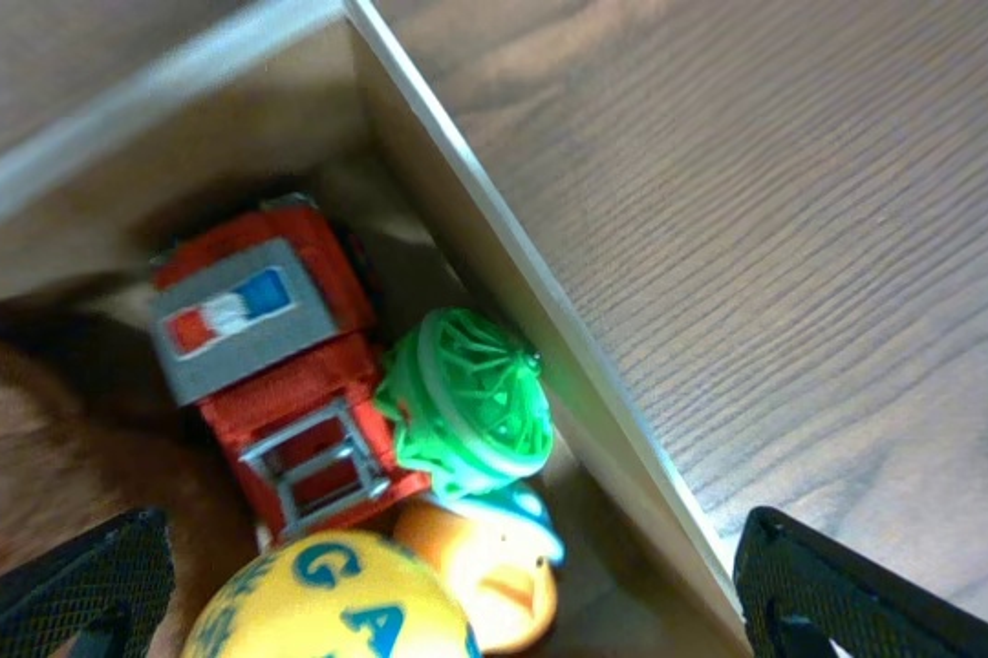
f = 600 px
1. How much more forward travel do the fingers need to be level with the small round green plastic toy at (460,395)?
The small round green plastic toy at (460,395) lies ahead of the gripper tips, along the gripper axis, by 5.1cm.
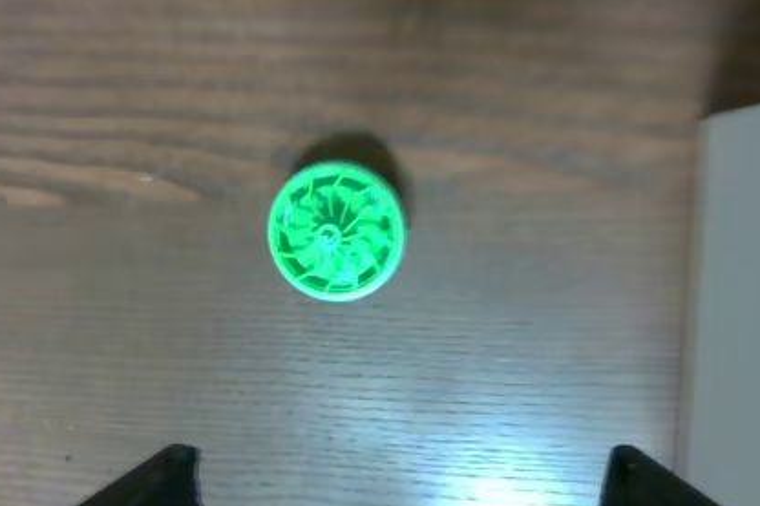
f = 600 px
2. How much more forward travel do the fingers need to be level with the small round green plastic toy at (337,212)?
The small round green plastic toy at (337,212) lies ahead of the gripper tips, along the gripper axis, by 13.3cm.
